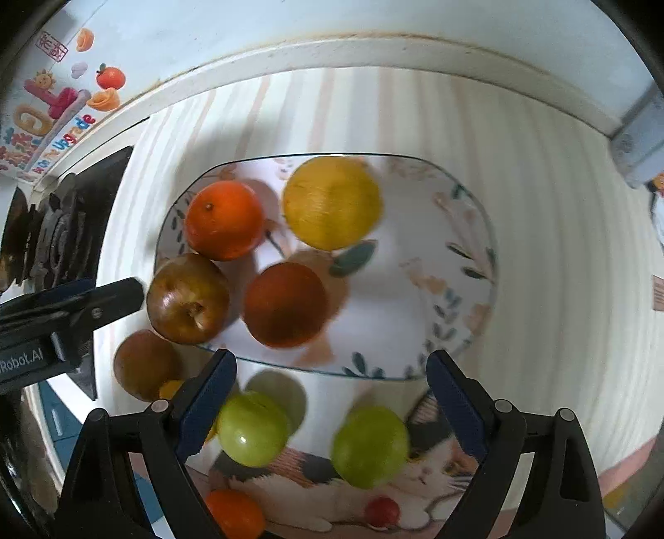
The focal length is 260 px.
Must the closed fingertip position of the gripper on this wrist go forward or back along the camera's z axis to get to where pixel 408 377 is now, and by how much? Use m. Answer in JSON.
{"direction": "forward", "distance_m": 0.020}

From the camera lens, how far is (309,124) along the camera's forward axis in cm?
21.6

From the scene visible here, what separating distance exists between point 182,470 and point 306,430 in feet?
0.528

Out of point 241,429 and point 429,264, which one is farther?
point 429,264

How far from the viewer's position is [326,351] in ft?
0.564

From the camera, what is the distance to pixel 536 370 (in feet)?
0.513

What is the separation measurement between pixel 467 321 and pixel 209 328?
0.565 feet

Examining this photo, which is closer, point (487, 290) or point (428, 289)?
point (487, 290)

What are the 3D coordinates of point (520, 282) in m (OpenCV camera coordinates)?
(0.155, 0.001, 0.168)

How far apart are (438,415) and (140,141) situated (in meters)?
0.506

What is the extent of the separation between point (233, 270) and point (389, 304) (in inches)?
5.00

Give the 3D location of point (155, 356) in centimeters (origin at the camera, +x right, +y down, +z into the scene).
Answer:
(-14.7, 6.3, 17.4)

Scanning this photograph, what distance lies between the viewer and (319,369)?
0.161 metres

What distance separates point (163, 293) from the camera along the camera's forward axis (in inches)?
5.48

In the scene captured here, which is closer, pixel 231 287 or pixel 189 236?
pixel 189 236

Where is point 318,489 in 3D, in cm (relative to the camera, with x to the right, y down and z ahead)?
(-1.1, 18.7, 17.5)

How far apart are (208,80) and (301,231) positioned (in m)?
0.291

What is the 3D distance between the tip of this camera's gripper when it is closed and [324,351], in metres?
0.044

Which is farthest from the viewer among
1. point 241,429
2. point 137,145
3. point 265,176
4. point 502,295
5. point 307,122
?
point 137,145

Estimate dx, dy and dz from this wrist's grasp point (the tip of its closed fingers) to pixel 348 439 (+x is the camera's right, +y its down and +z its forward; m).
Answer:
(0.010, 0.063, 0.012)

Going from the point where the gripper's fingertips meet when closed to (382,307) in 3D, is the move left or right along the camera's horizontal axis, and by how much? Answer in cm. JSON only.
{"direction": "right", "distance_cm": 3.6}

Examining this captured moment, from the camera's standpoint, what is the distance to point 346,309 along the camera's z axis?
18.2 cm

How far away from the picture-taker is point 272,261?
0.645 ft

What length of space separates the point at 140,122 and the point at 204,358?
15.96 inches

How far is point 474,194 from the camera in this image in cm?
18.3

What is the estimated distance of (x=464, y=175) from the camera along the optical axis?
0.186 metres

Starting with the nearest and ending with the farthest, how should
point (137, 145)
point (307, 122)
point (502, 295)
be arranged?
1. point (502, 295)
2. point (307, 122)
3. point (137, 145)
